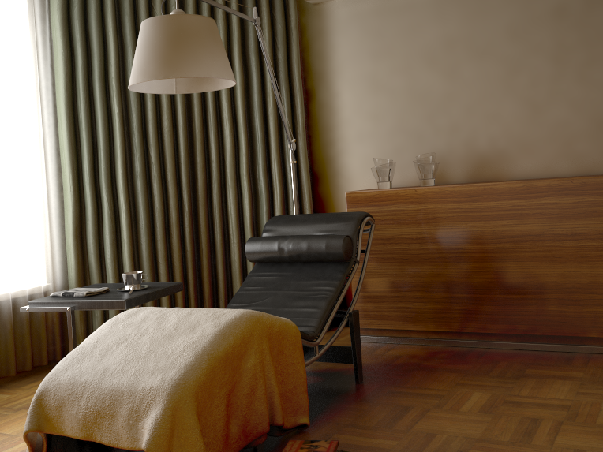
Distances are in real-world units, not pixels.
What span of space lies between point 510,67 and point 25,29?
9.30 ft

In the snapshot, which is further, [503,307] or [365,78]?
[365,78]

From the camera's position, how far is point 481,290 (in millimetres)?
3805

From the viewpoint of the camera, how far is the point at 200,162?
14.2 feet

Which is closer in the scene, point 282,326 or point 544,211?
point 282,326

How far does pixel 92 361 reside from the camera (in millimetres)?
2472

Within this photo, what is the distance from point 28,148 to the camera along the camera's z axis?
395cm

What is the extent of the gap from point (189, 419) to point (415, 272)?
6.74 feet

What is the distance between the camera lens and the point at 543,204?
361 centimetres

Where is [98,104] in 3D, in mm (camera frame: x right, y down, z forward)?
(-1204, -721, 4107)

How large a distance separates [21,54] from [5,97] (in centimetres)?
28

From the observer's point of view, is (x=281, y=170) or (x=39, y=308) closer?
(x=39, y=308)

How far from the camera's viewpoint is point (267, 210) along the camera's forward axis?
14.5ft

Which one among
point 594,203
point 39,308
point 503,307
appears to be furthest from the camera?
point 503,307

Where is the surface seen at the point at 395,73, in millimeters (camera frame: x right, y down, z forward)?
(597, -972, 4385)

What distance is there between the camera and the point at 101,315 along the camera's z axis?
4.18m

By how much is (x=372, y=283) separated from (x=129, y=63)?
1959 millimetres

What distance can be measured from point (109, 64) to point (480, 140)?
7.46 feet

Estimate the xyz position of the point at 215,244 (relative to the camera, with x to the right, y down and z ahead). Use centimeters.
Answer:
(-54, 12, 444)

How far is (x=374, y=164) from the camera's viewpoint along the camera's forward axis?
418cm

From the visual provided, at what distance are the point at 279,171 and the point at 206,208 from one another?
0.51 m

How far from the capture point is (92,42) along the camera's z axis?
4.09m

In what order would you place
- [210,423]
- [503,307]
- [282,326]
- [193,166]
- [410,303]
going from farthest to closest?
1. [193,166]
2. [410,303]
3. [503,307]
4. [282,326]
5. [210,423]
